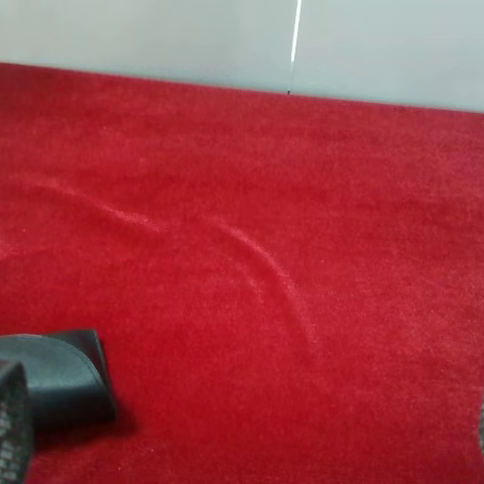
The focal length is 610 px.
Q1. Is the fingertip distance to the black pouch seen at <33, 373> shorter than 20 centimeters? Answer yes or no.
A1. no

